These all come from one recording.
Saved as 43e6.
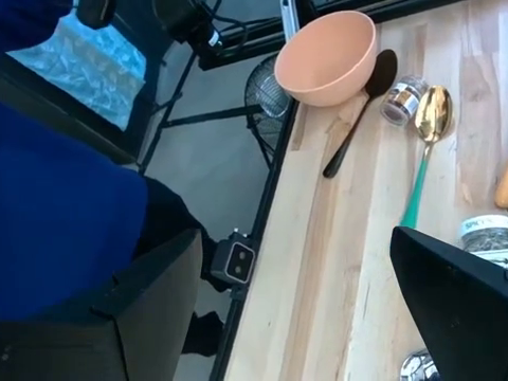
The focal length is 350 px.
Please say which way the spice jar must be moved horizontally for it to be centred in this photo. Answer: Left
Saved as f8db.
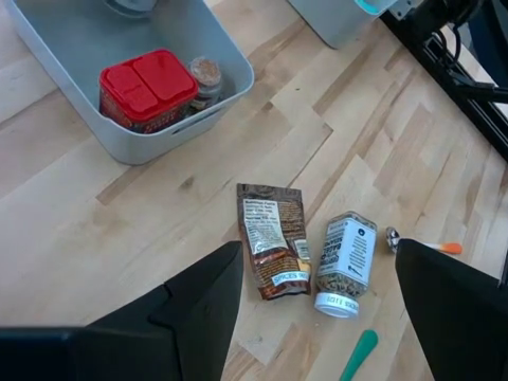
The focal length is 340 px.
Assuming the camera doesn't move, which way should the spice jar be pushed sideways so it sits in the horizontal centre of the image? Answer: Left
